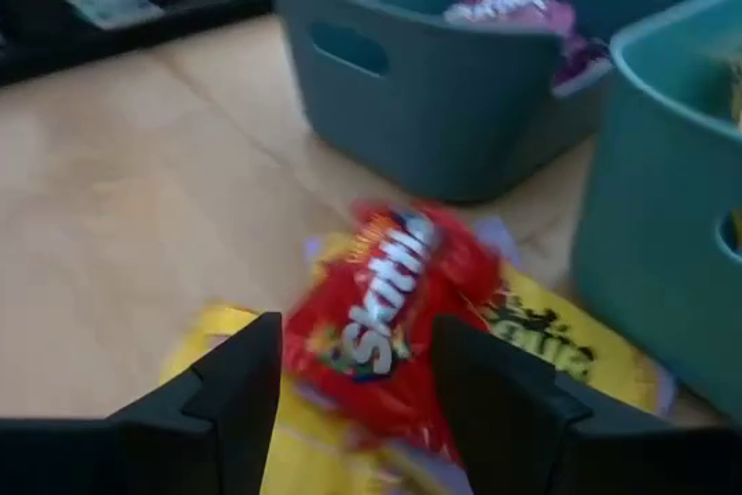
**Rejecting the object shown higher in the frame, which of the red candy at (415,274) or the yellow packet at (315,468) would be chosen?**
the yellow packet

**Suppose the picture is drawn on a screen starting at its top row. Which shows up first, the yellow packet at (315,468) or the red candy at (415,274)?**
the red candy

